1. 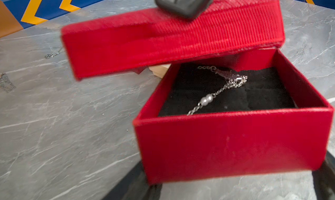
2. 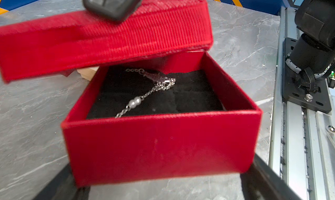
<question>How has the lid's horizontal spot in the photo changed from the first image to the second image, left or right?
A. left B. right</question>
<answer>A</answer>
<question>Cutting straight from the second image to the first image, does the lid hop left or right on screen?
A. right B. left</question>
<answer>A</answer>
